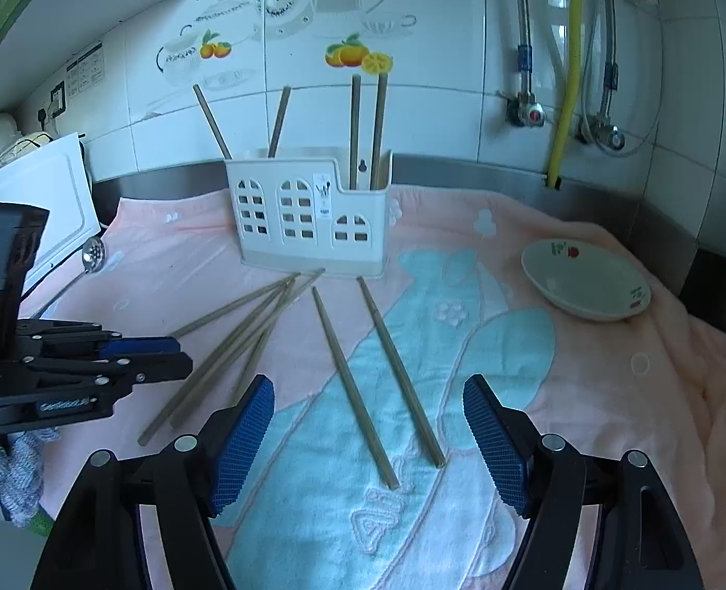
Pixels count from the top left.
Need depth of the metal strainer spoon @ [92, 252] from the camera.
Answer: Close to 40.4 cm.
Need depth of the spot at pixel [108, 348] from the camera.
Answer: Close to 15.9 cm.
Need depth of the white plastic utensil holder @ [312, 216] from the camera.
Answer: Close to 34.1 cm.
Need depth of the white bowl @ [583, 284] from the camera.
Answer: Close to 34.6 cm.
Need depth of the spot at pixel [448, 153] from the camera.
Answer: Close to 43.7 cm.
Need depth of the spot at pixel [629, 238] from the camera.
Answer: Close to 40.8 cm.
